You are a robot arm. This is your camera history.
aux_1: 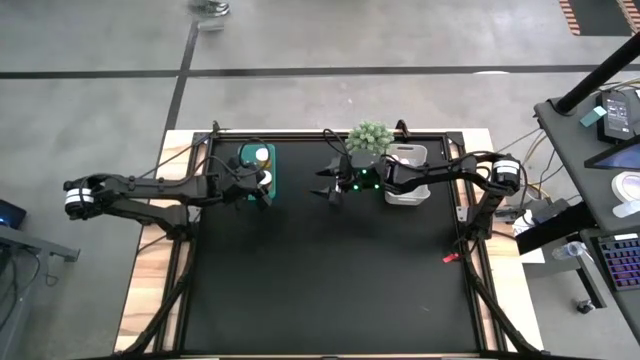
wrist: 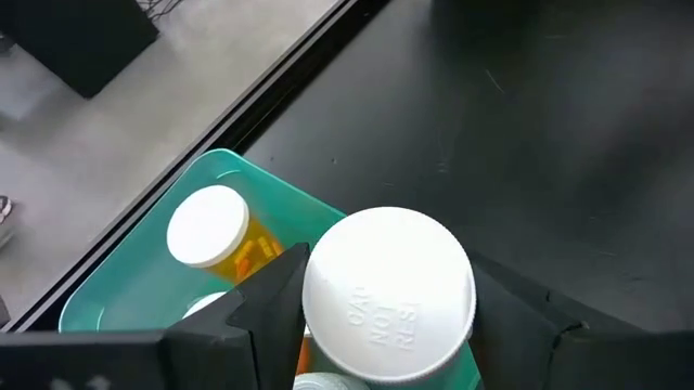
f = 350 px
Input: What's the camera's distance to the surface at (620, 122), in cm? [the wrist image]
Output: The camera is 22.2 cm from the surface at (620, 122).
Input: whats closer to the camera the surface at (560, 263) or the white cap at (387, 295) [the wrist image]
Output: The white cap at (387, 295) is closer to the camera.
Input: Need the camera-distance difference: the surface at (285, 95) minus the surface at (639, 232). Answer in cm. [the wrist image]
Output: 12.5 cm farther.
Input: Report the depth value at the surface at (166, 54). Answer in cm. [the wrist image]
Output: 196.1 cm.
